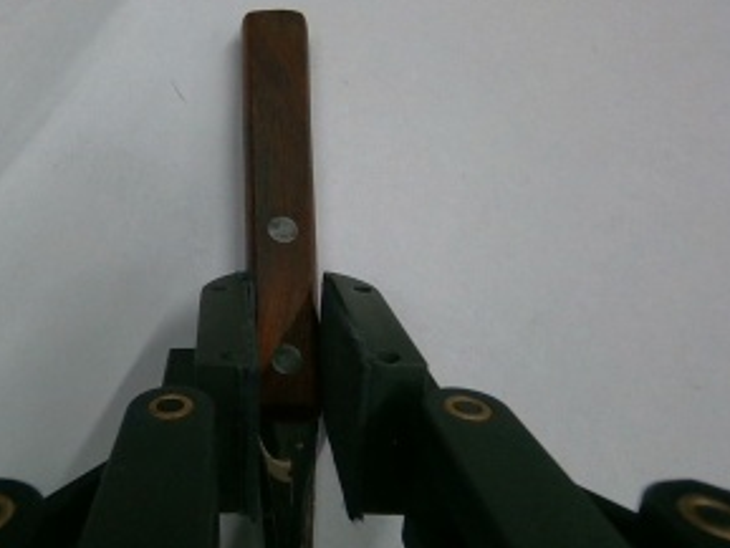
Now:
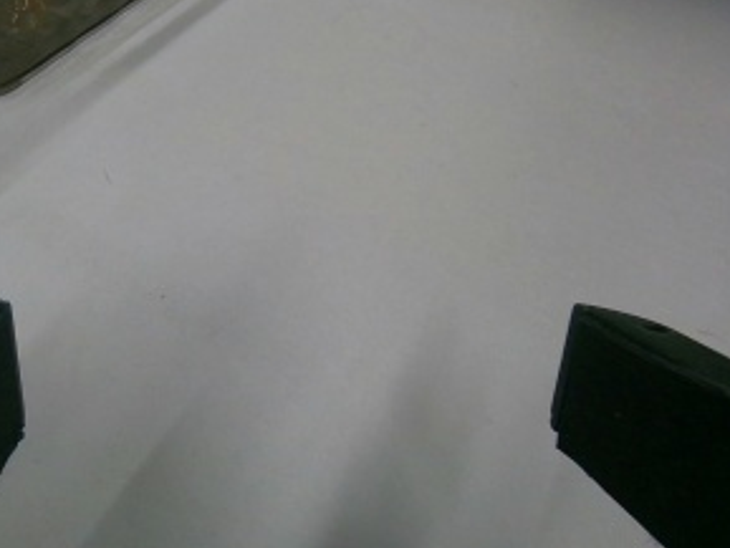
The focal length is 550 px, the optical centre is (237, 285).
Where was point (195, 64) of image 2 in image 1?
out of view
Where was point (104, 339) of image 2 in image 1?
hidden
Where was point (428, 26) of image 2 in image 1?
out of view
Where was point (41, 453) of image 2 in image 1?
hidden
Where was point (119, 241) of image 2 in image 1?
[214, 182]
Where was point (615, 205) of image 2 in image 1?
out of view
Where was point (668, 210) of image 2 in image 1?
out of view
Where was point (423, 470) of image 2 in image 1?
[631, 455]
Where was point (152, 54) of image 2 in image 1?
out of view
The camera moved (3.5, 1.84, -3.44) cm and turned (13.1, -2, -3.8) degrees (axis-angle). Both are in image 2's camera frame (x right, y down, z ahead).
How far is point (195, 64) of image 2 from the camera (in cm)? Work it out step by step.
Match in image 1: out of view, so can't triangulate
Estimated depth ≈ 21.6 cm
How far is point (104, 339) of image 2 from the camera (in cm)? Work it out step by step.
Match in image 1: hidden, so can't triangulate
Estimated depth ≈ 14.5 cm
